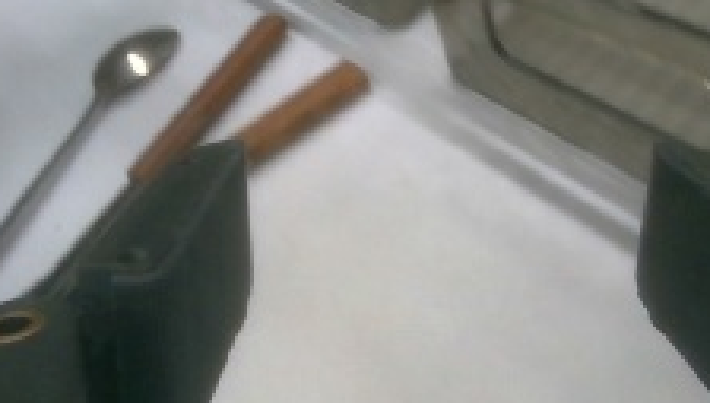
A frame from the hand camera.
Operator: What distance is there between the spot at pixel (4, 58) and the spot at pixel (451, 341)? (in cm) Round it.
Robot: roughly 29 cm
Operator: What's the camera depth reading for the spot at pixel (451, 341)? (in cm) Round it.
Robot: The spot at pixel (451, 341) sits about 22 cm away.
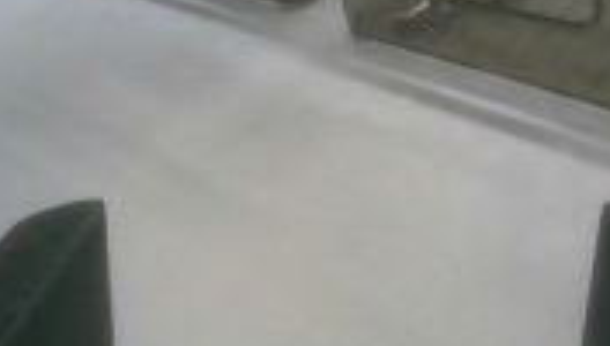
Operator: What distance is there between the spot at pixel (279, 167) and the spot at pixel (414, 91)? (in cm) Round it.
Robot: roughly 6 cm
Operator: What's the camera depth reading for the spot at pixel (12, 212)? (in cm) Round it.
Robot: The spot at pixel (12, 212) sits about 29 cm away.
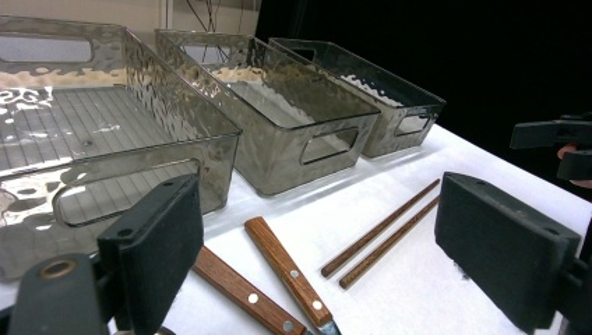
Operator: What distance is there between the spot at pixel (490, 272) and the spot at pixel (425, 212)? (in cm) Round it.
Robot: roughly 27 cm
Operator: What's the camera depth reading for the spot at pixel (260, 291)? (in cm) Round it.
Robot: The spot at pixel (260, 291) sits about 20 cm away.
